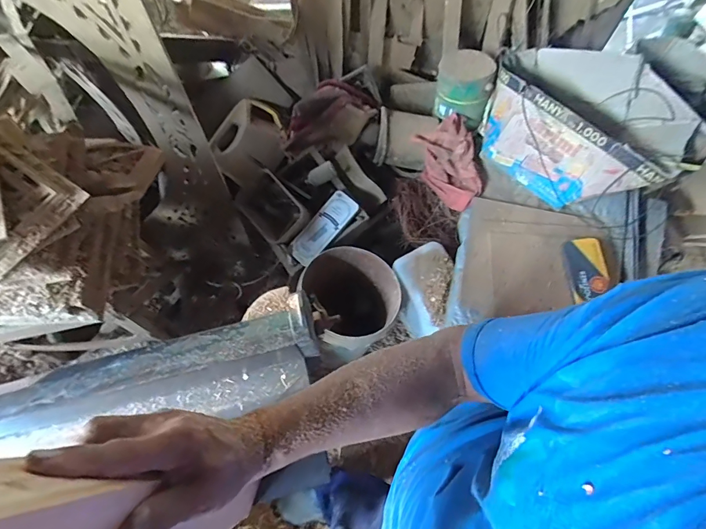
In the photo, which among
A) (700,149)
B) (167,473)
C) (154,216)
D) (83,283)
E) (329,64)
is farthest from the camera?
(329,64)

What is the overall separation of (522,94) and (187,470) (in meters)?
1.188

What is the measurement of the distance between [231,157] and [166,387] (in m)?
0.926

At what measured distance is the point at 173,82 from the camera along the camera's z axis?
0.961m

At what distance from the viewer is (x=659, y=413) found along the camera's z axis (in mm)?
201

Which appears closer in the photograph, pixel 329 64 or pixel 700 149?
pixel 700 149

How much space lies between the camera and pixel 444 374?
1.239ft

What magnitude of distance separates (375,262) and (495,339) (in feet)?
2.945

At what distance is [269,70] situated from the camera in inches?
56.95

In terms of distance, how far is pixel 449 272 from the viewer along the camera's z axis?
46.37 inches

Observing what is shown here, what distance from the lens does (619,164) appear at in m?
1.007

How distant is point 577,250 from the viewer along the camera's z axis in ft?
3.493

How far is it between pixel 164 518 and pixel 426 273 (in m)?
0.989

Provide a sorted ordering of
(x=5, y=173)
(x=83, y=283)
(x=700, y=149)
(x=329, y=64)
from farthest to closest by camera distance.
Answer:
1. (x=329, y=64)
2. (x=700, y=149)
3. (x=83, y=283)
4. (x=5, y=173)

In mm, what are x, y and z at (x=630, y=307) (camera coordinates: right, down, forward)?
(178, 28, 247)

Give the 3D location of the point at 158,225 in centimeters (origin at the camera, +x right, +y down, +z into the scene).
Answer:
(-67.4, -13.4, 132.4)

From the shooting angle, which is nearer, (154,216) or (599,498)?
(599,498)

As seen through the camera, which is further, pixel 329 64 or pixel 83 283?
pixel 329 64

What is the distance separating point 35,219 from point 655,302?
795mm

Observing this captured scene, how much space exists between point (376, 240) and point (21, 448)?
3.373 feet

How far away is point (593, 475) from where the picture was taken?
0.679 feet

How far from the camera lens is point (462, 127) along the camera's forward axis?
1239 mm

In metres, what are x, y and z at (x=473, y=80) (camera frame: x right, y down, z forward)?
(0.359, -0.548, 1.145)
